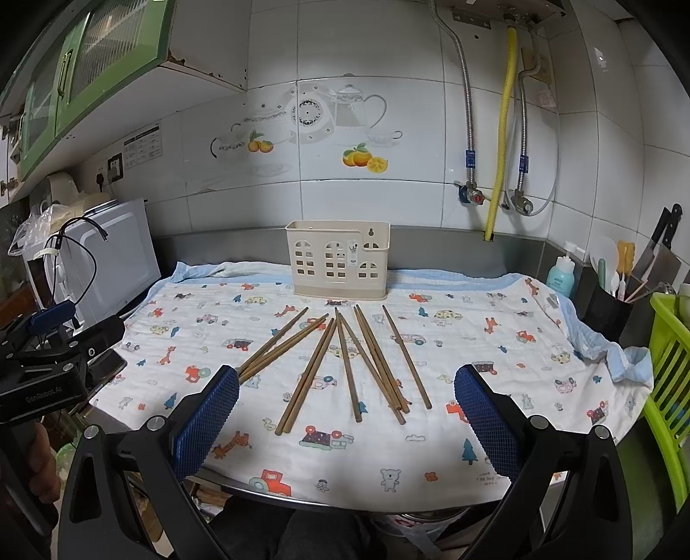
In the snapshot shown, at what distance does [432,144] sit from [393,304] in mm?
369

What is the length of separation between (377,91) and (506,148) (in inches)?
12.69

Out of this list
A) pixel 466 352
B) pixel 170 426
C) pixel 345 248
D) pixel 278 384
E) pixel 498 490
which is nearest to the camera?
pixel 170 426

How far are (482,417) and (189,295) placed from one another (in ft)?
2.091

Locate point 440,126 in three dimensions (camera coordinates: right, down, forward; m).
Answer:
(0.215, -0.373, 0.479)

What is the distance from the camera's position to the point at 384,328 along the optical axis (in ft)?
1.446

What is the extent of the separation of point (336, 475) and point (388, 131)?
61.7 cm

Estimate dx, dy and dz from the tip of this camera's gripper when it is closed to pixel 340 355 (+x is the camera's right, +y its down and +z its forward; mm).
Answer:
(-7, 56, 257)

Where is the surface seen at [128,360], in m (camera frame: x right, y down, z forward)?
(-0.387, 0.122, 0.348)

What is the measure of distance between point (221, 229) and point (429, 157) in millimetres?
551

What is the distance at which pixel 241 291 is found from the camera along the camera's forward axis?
1.868 feet

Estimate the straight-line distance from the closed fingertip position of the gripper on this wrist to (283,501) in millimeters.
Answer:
190

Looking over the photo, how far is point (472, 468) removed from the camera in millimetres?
211

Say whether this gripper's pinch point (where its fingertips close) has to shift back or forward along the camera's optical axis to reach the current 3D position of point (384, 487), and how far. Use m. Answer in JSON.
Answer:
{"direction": "forward", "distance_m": 0.076}

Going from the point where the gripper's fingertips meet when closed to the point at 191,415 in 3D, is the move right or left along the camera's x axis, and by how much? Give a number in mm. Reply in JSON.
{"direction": "left", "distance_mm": 52}

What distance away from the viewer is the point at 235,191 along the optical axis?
592mm

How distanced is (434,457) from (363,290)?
1.131 ft

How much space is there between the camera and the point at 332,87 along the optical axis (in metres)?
0.459

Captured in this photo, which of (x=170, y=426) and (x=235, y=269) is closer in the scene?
(x=170, y=426)

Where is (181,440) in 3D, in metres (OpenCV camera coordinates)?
(-0.050, 0.045, 0.061)

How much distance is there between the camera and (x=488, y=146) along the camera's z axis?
47.9cm

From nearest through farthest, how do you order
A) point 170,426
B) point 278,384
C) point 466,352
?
point 170,426 → point 278,384 → point 466,352

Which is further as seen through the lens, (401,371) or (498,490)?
(401,371)

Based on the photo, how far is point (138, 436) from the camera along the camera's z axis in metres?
0.054

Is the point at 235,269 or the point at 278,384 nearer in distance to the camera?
the point at 278,384

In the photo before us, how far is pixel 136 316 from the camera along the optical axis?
46.8cm

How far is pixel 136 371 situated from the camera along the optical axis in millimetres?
329
